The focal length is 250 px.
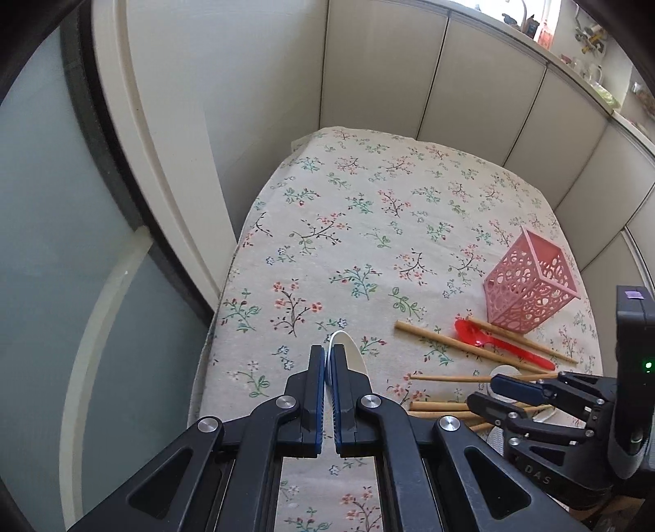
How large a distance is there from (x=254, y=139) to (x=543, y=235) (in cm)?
64.3

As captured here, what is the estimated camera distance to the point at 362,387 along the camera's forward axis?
9.1 cm

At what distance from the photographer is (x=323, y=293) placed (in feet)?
0.855

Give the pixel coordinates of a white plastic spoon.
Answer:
(348, 348)

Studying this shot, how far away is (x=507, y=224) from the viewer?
364 millimetres

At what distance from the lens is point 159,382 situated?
179 millimetres

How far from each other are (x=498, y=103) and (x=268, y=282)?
3.370ft

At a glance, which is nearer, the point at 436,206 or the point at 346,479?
the point at 346,479

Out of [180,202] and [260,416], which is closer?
[260,416]

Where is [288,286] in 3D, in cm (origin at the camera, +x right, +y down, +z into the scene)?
(-4.2, -0.1, 26.1)

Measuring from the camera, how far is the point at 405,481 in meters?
0.046

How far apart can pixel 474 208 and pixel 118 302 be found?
48.2 cm

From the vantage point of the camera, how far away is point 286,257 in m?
0.277

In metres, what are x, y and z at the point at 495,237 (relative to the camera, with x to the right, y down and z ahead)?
(0.272, -0.081, 0.343)

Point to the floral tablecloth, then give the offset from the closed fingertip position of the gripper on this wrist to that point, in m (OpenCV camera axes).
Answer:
(360,228), offset (0.041, -0.110, 0.186)

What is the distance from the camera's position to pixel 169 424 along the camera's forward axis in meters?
0.187

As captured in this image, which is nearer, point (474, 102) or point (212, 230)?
point (212, 230)

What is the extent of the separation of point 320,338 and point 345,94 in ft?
3.101

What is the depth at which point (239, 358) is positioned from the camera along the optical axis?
0.215m
